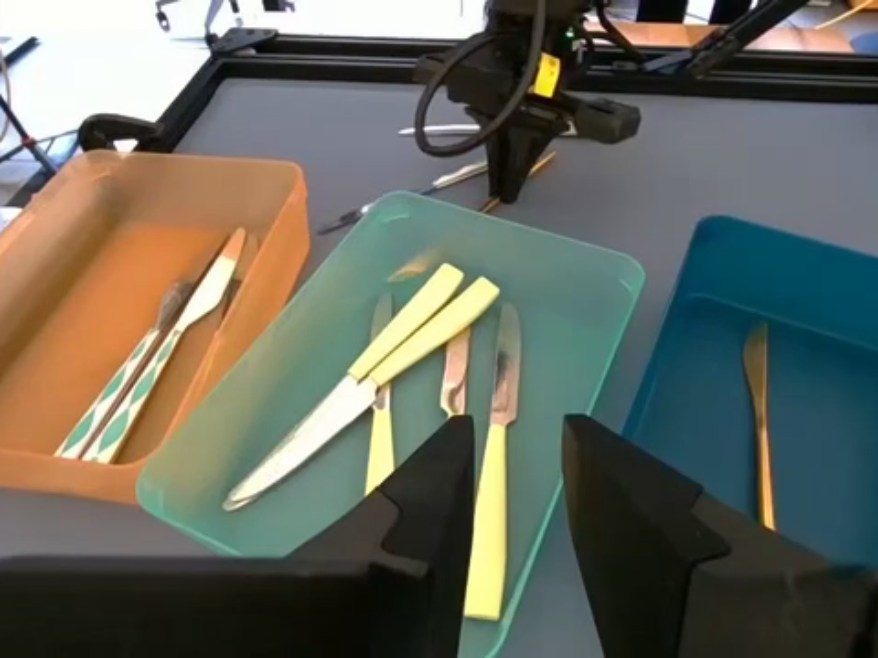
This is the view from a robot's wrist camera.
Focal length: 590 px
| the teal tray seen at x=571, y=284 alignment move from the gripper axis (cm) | right 6, down 5 |
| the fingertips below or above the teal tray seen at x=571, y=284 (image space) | below |
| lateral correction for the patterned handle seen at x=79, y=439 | left |
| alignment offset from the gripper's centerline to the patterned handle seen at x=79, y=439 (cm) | left 24, down 13 |
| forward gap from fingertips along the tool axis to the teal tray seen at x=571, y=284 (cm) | 29 |
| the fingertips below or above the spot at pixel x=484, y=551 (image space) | above |
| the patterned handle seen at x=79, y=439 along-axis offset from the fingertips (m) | 0.21 |
